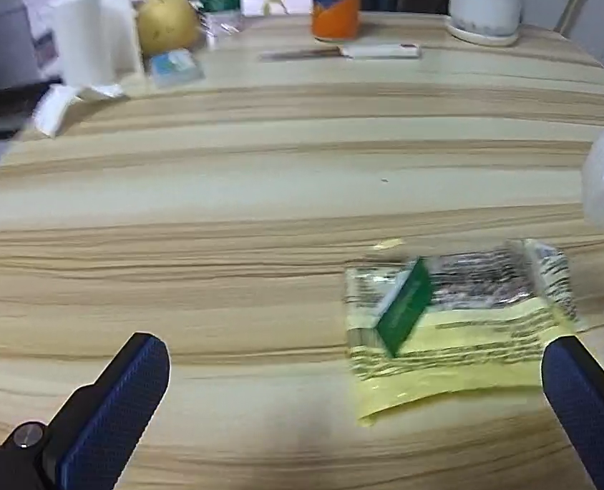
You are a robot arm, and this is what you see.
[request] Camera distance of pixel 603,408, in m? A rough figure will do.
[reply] 0.07 meters
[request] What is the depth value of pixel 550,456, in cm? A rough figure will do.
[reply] 16 centimeters
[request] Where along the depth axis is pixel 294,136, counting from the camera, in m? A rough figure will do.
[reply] 0.36 meters
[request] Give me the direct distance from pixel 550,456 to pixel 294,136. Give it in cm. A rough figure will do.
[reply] 30 centimeters
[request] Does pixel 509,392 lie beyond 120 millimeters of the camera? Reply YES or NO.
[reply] YES
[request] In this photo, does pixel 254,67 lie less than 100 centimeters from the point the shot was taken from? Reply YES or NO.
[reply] YES
